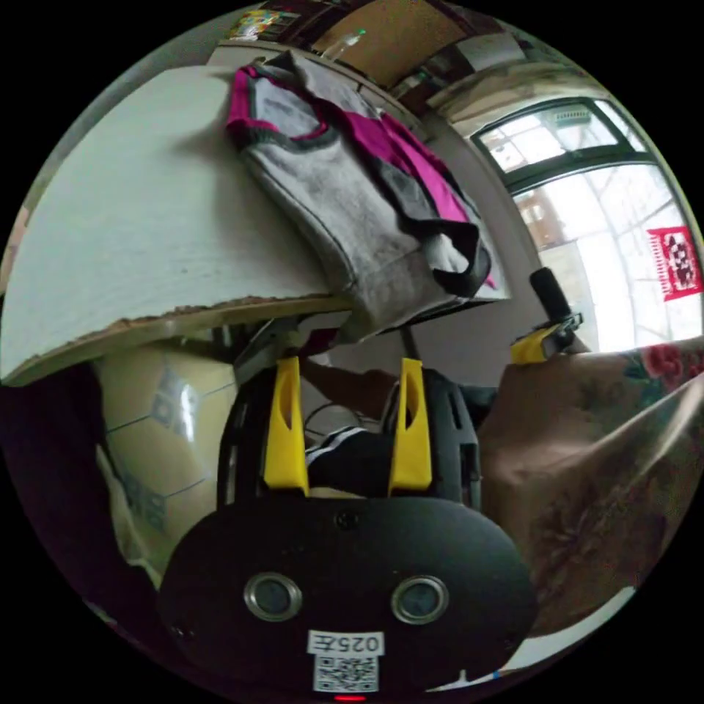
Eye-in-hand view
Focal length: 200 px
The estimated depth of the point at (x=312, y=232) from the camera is 4.4 inches.
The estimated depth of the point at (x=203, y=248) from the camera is 3.1 inches.
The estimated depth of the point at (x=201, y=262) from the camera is 3.1 inches.
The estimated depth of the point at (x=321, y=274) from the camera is 5.0 inches.
